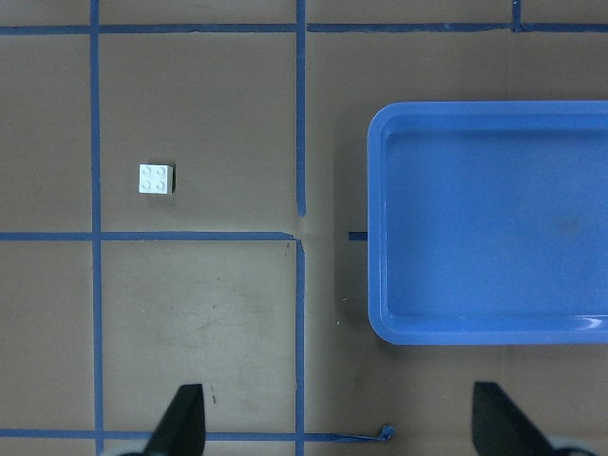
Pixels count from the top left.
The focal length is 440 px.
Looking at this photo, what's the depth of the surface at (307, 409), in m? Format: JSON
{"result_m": 0.525}
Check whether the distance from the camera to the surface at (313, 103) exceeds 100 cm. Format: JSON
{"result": false}
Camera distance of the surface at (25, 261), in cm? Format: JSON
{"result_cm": 52.5}
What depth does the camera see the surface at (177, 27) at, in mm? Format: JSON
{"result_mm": 511}
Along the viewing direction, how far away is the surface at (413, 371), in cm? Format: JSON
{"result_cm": 52.1}
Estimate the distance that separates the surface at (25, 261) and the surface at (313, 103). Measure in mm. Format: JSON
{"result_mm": 390}
